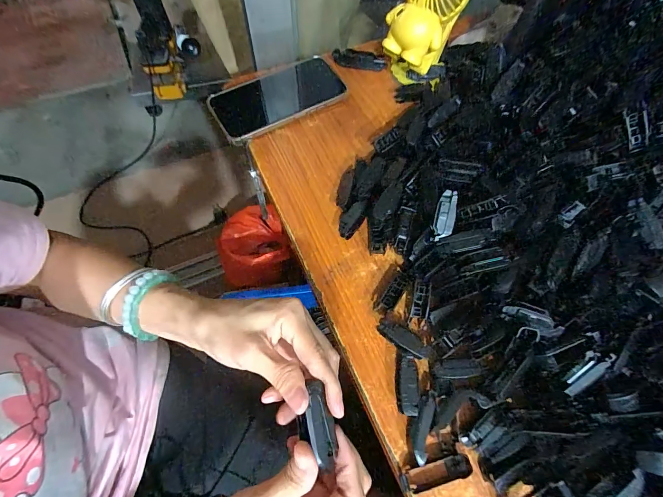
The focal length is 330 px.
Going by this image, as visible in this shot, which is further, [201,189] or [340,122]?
[201,189]

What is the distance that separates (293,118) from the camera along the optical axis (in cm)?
40.5

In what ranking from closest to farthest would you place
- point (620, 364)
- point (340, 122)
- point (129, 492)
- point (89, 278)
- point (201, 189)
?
point (620, 364) → point (89, 278) → point (129, 492) → point (340, 122) → point (201, 189)

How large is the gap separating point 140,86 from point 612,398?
1.653m

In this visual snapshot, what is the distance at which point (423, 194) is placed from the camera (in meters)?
0.332

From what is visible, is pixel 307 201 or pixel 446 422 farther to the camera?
pixel 307 201

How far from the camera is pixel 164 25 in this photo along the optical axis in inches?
38.83

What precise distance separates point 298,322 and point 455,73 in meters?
0.389

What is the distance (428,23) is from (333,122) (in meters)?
0.145

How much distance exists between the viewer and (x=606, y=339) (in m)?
0.259

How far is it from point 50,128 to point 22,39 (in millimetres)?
618

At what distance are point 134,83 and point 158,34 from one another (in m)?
0.437

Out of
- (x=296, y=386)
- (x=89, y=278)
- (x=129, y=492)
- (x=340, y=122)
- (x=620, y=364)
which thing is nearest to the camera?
(x=296, y=386)

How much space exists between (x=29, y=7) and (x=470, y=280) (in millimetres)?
2037

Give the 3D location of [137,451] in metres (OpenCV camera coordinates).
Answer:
(-0.197, 0.207, 0.331)

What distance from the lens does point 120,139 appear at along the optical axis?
3.728ft

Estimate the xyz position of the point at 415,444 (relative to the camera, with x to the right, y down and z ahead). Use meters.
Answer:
(0.070, 0.163, 0.271)

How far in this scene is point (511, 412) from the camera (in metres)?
0.268

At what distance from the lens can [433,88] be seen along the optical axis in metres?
0.428

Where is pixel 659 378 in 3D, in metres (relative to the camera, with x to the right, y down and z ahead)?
(0.241, 0.095, 0.239)

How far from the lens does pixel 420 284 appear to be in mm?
309

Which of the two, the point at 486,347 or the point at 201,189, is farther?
the point at 201,189

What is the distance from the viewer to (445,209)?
30.0 cm
